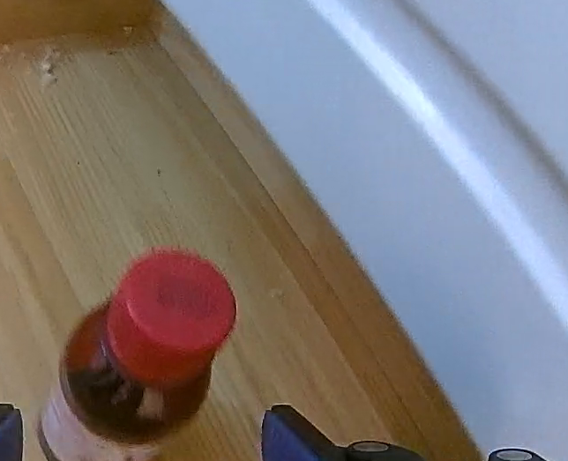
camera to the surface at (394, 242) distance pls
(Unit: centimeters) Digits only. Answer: 14.7
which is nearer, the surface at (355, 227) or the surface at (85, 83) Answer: surface at (355, 227)
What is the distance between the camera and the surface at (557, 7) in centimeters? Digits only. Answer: 10.6
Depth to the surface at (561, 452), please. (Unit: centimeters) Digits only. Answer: 12.4
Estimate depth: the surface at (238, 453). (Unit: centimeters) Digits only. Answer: 24.2
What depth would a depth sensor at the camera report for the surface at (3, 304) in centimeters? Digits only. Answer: 23.2
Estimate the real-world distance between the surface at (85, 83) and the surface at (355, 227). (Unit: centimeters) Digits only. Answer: 21.7
